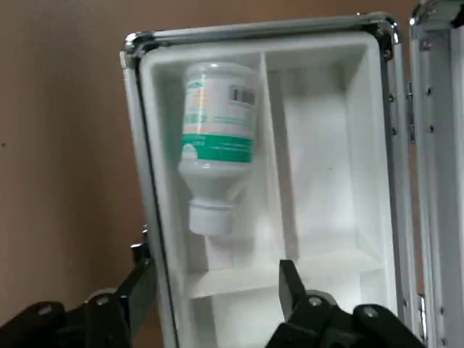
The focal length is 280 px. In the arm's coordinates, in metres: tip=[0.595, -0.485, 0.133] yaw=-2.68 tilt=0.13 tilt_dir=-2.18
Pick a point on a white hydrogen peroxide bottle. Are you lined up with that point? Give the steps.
White hydrogen peroxide bottle: at (221, 90)
Where the gripper would land: (215, 245)
Offset right in the image ≈ 0.003 m
Offset up in the image ≈ 0.099 m
Image right, in the arm's axes = (cos(yaw), sin(yaw)) = (cos(-2.68), sin(-2.68)) = (-0.895, -0.445)
Image up, in the arm's axes = (-sin(yaw), cos(yaw)) = (0.445, -0.895)
Move = offset right × image right + offset up × image up = 0.003 × (-0.895, -0.445) + 0.099 × (0.445, -0.895) = (0.041, -0.090) m
Target = tip + move = (0.595, -0.485) + (0.041, -0.090) = (0.636, -0.575) m
Distance to move = √(0.041² + (-0.090)²) = 0.099 m
Lined up (within 0.02 m)? 0.099 ≥ 0.02, so no
